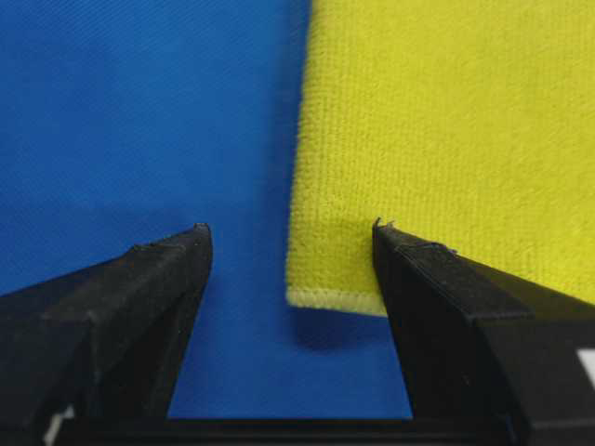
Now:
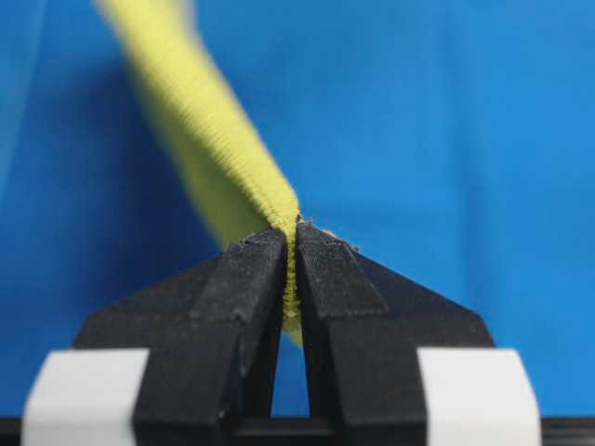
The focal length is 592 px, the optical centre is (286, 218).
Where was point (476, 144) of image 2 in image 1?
out of view
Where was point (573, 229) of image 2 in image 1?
out of view
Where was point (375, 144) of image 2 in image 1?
out of view
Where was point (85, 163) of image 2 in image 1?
out of view
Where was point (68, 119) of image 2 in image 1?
out of view
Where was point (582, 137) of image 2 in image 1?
out of view
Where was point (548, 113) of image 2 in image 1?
out of view
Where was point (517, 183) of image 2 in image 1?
out of view
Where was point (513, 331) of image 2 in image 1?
out of view
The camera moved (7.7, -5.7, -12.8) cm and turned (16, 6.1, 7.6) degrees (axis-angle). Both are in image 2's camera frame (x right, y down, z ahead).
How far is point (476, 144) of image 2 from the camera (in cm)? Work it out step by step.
Same point in image 1: out of view, so can't triangulate
Depth ≈ 30.7 cm
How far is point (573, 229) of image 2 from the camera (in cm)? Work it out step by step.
Same point in image 1: out of view, so can't triangulate
Depth ≈ 29.2 cm
